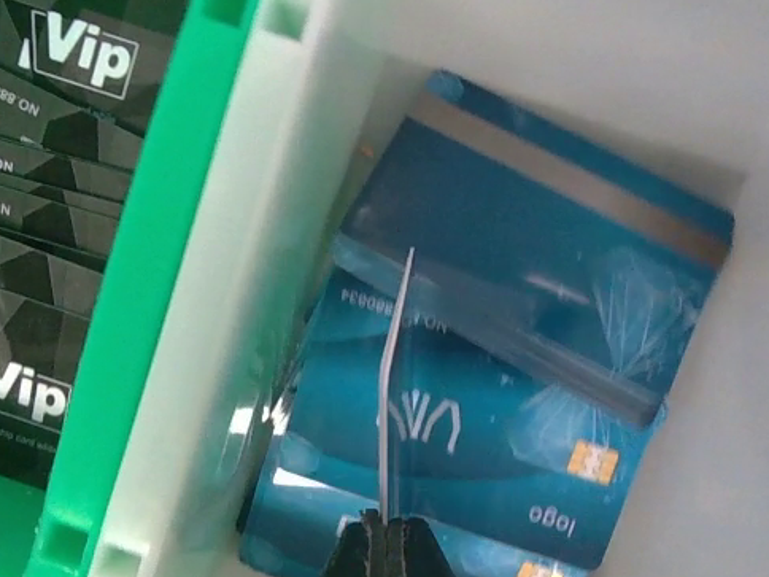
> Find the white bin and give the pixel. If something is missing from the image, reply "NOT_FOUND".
(x=755, y=143)
